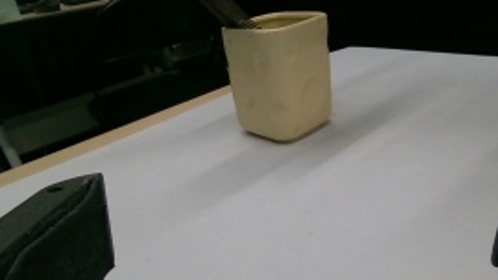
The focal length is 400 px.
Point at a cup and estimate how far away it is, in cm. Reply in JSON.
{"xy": [278, 51], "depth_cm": 34.6}
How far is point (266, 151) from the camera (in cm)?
38.8
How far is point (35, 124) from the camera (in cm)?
149.5
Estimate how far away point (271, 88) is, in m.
0.367
